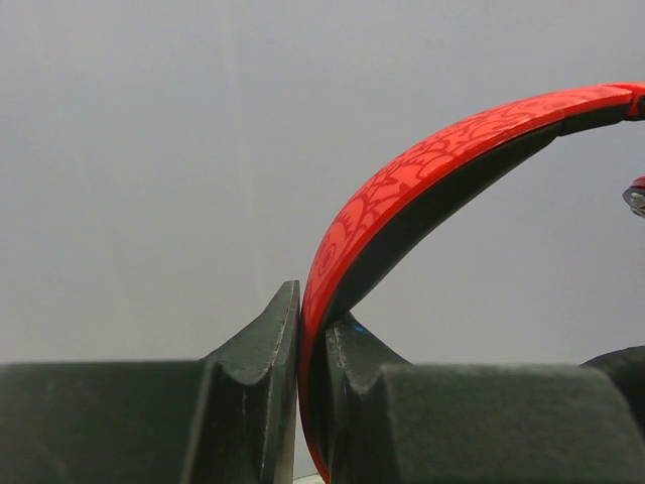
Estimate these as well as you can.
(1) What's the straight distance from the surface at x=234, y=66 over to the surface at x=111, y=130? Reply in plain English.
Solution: 16.6cm or so.
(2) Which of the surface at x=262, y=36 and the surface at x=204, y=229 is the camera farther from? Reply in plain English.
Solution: The more distant is the surface at x=204, y=229.
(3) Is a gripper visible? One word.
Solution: Yes
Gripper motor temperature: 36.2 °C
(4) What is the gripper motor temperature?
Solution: The gripper motor temperature is 36.2 °C.
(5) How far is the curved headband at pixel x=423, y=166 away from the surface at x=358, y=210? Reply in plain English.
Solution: My estimate is 2.0cm.
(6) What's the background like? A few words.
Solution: Plain, pale grey
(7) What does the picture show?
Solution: A dark two-fingered gripper is holding a curved, glossy red band with a black inner side in front of a plain grey background.
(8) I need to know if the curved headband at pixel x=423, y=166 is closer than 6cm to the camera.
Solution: No.
